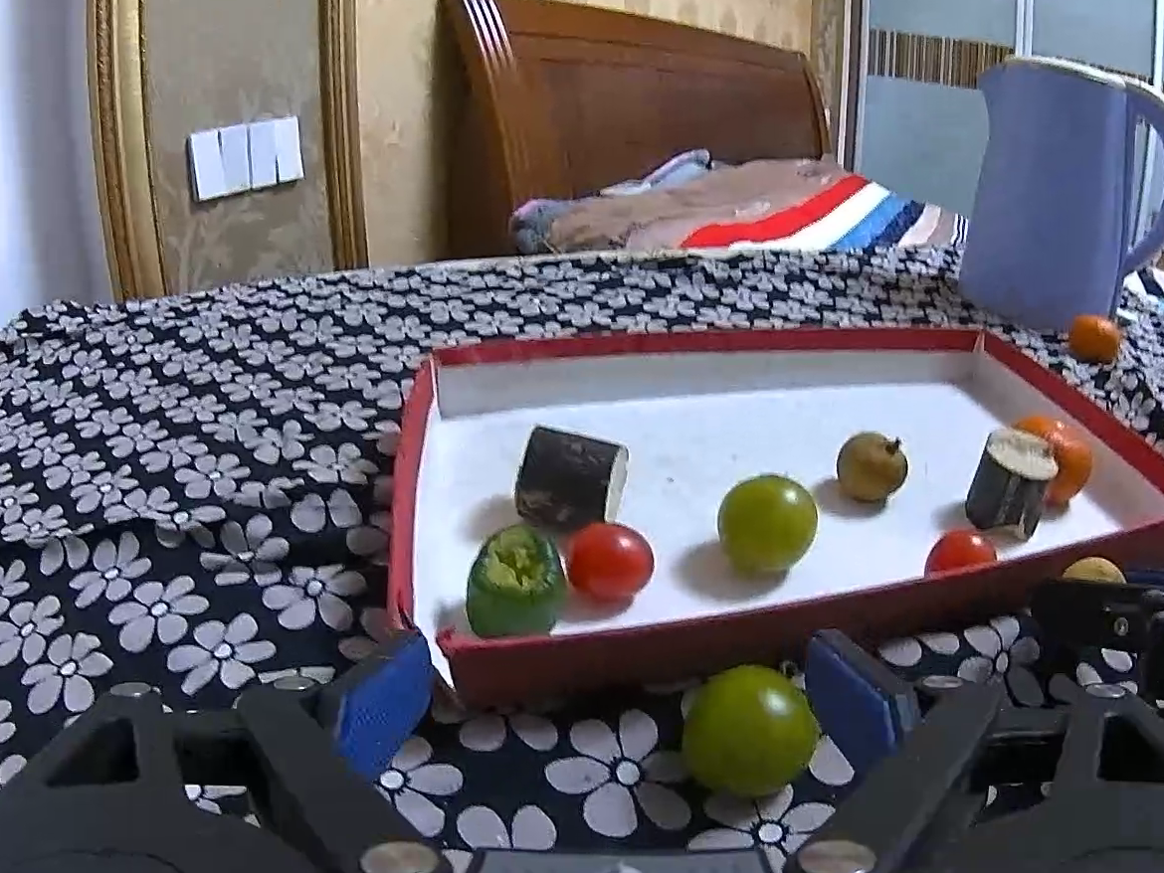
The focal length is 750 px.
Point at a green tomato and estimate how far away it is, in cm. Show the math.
Location: (767, 517)
Endpoints: (717, 524), (817, 524)
Size in the image = 817 − 717 = 100 px
True size ≈ 3.4 cm
Depth = focal length × true size / size in the image = 750 × 3.4 / 100 = 25.5 cm
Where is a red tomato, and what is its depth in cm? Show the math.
Location: (607, 558)
Endpoints: (605, 600), (615, 524)
Size in the image = √((615 − 605)² + (600 − 524)²) = 77 px
True size ≈ 2.4 cm
Depth = focal length × true size / size in the image = 750 × 2.4 / 77 = 23.4 cm
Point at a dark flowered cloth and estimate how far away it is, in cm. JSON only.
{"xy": [154, 490], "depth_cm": 29.3}
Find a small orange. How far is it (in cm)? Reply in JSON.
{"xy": [1093, 338], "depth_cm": 47.4}
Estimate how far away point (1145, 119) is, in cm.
47.4
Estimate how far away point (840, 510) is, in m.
0.292
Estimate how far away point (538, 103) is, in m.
1.226
